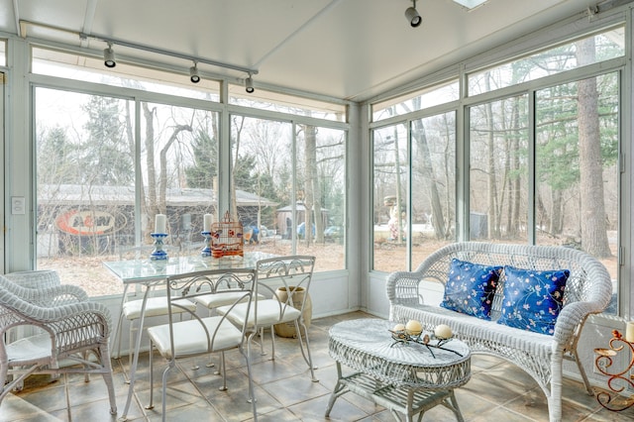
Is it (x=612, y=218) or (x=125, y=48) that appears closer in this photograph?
(x=612, y=218)

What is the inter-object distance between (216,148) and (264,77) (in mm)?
922

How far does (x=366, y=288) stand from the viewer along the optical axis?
16.1 ft

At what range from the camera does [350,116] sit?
16.4 feet

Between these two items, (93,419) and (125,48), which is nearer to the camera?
(93,419)

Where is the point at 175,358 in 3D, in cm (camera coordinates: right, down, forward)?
(-79, 83, 216)

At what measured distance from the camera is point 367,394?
224cm

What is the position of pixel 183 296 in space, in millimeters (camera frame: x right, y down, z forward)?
(-739, 475, 2139)

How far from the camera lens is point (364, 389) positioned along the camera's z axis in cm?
229

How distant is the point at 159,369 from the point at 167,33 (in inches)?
105

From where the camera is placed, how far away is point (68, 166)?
329 centimetres

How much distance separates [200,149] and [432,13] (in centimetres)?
244

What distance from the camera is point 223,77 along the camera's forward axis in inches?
158

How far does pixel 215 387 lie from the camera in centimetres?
278

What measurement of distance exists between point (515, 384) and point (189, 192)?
3.25m

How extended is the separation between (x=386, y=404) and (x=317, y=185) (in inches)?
117

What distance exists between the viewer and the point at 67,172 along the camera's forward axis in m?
3.29

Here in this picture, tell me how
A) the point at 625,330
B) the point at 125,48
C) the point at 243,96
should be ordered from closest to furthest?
the point at 625,330 < the point at 125,48 < the point at 243,96

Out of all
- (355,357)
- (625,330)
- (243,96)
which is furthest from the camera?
(243,96)

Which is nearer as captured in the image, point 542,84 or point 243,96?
point 542,84

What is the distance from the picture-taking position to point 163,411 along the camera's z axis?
2.15 meters

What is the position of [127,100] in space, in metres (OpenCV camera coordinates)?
(-1.75, -1.02, 3.55)

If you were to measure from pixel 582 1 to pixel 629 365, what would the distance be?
246 cm
